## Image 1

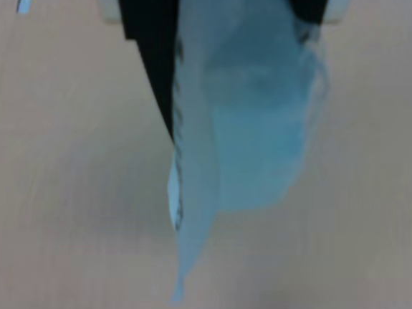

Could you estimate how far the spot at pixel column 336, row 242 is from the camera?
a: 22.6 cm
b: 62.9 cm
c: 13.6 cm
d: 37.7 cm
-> a
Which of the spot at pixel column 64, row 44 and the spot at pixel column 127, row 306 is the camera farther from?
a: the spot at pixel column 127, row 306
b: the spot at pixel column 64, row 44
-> b
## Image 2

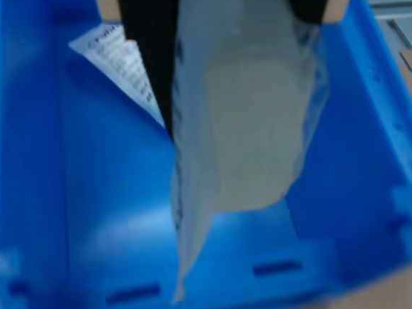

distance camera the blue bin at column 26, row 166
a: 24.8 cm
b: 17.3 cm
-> b
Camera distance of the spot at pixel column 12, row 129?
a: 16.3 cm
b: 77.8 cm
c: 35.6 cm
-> a
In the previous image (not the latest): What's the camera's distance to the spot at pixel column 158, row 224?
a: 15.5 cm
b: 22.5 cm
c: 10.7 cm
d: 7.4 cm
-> b
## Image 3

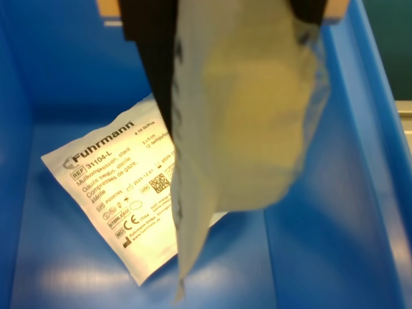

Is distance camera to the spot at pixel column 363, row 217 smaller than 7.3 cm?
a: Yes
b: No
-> b
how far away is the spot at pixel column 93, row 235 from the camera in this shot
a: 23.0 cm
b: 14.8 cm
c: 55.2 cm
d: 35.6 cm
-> a
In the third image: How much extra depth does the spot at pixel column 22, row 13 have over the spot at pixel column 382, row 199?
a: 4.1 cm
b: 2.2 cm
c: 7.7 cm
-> c
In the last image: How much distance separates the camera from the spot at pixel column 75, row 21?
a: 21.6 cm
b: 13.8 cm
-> a
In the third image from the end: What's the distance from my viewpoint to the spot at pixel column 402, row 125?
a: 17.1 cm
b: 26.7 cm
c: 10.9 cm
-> b
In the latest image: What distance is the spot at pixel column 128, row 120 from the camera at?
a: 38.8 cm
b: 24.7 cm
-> b
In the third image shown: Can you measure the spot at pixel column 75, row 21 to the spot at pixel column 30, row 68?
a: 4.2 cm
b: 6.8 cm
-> a
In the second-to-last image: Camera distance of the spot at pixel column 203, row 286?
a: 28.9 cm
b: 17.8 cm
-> b
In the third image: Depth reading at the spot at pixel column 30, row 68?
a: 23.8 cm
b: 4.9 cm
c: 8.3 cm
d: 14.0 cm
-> a
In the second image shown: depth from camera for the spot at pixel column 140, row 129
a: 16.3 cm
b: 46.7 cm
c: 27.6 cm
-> c
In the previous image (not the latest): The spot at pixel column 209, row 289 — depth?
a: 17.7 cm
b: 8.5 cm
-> a
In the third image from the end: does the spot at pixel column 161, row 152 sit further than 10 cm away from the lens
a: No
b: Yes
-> b
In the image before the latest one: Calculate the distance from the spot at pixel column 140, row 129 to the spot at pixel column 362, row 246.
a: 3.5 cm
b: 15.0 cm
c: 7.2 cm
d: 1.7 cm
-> b
